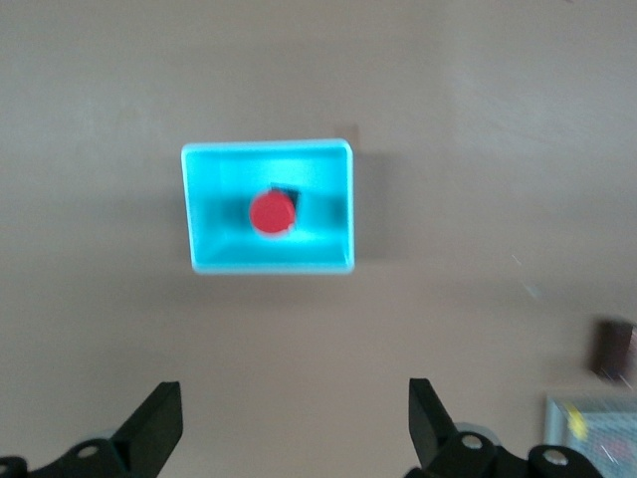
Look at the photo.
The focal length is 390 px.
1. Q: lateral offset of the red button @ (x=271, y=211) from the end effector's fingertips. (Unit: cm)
From here, 3.2 cm left.
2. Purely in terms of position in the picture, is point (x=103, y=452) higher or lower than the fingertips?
In the picture, point (x=103, y=452) appears lower than the fingertips.
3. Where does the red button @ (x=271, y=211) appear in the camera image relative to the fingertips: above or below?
The red button @ (x=271, y=211) appears above the fingertips in the camera image.
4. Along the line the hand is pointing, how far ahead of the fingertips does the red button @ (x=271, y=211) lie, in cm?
Close to 16.5 cm.
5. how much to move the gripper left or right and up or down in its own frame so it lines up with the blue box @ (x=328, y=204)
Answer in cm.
You'd move 1.7 cm right and 8.1 cm up.
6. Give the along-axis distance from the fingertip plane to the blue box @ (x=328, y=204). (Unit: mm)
242 mm forward.
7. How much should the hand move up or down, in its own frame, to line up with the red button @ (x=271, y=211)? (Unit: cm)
The gripper should go 7.4 cm up.
